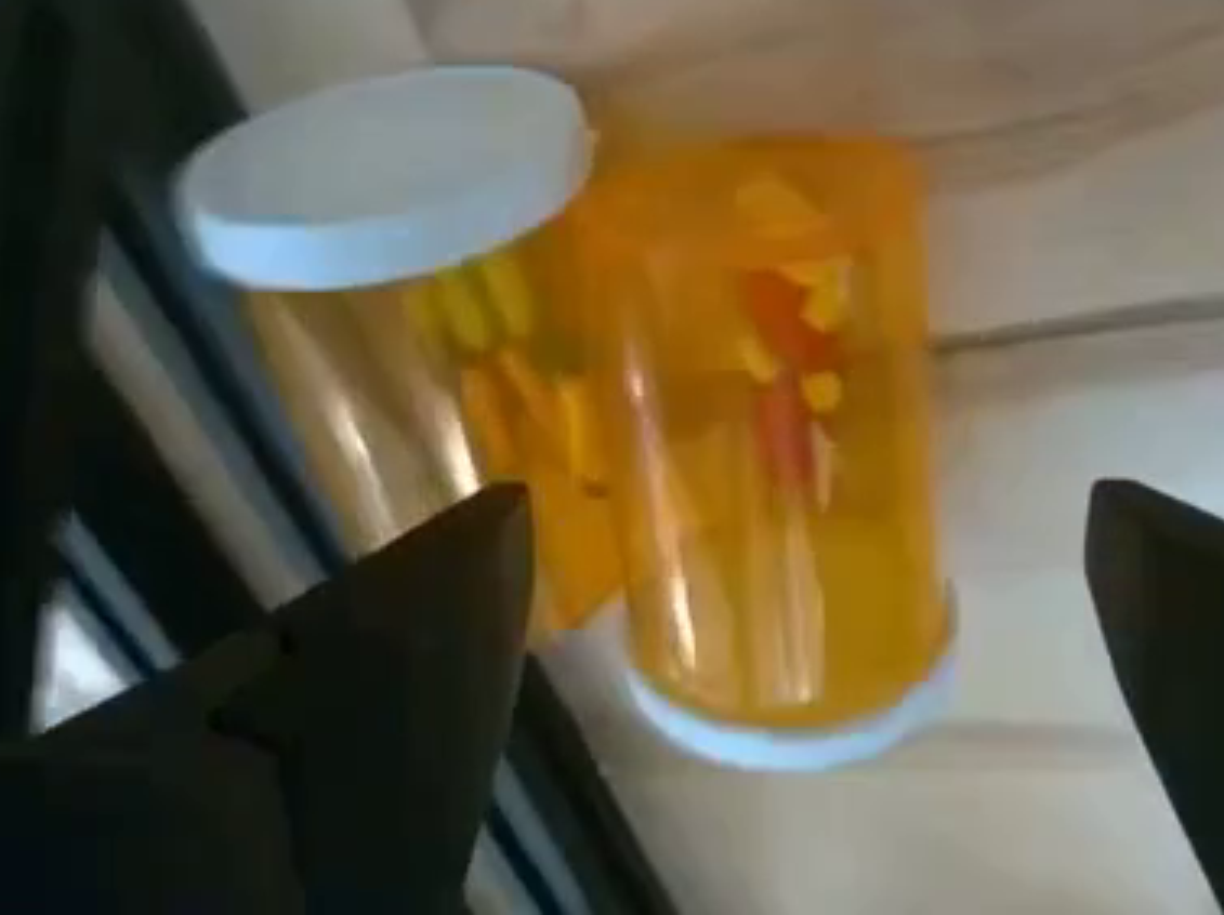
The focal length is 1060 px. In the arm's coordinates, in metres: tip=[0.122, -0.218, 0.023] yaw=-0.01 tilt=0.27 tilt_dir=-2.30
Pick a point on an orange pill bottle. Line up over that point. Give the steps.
Orange pill bottle: pixel (771, 426)
Where the gripper would land: (847, 386)
Gap right in the image: about -0.009 m
Gap up in the image: about -0.005 m
Image right, in the arm's axes = (cos(yaw), sin(yaw)) = (cos(-0.01), sin(-0.01)) = (1.000, -0.010)
Image up, in the arm's axes = (-sin(yaw), cos(yaw)) = (0.010, 1.000)
Move = gap right * image right + gap up * image up = -0.009 * (1.000, -0.010) + (-0.005) * (0.010, 1.000) = (-0.009, -0.005) m
New position = tip + move = (0.122, -0.218) + (-0.009, -0.005) = (0.113, -0.223) m
Distance to move = sqrt((-0.009)^2 + (-0.005)^2) = 0.010 m
Lined up already (within 0.02 m)? 0.010 < 0.02, so yes
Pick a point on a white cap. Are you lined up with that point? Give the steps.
White cap: pixel (384, 176)
Where the gripper would land: (847, 386)
Gap right in the image: about -0.054 m
Gap up in the image: about 0.025 m
Image right, in the arm's axes = (cos(yaw), sin(yaw)) = (cos(-0.01), sin(-0.01)) = (1.000, -0.010)
Image up, in the arm's axes = (-sin(yaw), cos(yaw)) = (0.010, 1.000)
Move = gap right * image right + gap up * image up = -0.054 * (1.000, -0.010) + 0.025 * (0.010, 1.000) = (-0.054, 0.026) m
New position = tip + move = (0.122, -0.218) + (-0.054, 0.026) = (0.068, -0.192) m
Distance to move = sqrt((-0.054)^2 + 0.026^2) = 0.060 m
Lined up (within 0.02 m)? 0.060 >= 0.02, so no
